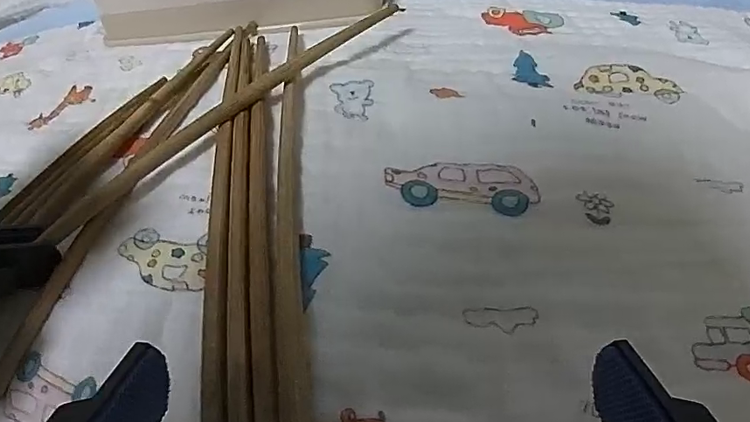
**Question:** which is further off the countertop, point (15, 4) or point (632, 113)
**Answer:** Point (15, 4).

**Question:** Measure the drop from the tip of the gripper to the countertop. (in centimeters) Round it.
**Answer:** About 2 cm.

